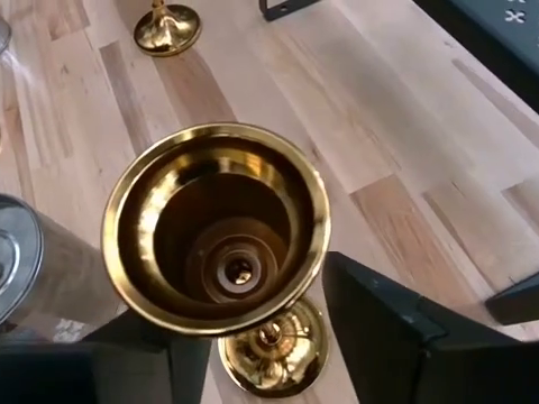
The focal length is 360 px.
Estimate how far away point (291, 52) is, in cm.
32.1
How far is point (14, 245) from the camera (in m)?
0.177
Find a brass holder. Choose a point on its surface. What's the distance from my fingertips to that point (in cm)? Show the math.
Where the fingertips would meet: at (277, 264), depth ≈ 10.9 cm
Brass holder: at (216, 222), depth ≈ 9.2 cm
Ahead = object depth − fingertip depth = 9.2 − 10.9 = -1.7 cm
Right of the fingertips ≈ -1.7 cm
Down from the fingertips ≈ -1.3 cm
Distance = √(ahead² + right² + down²) = √((-1.7)² + (-1.7)² + (-1.3)²) = 2.7 cm
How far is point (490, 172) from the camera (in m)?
0.248
